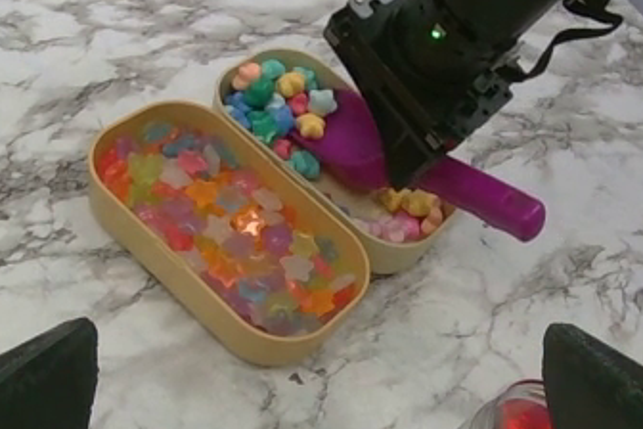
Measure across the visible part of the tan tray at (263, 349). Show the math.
Real span ~ 11.0 cm
Edge pixels: (166, 286), (280, 167)
Span in pixels = sqrt((280 - 166)**2 + (286 - 167)**2) = 165 px
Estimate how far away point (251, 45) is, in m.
0.619
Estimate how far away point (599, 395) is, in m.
0.115
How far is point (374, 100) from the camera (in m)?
0.448
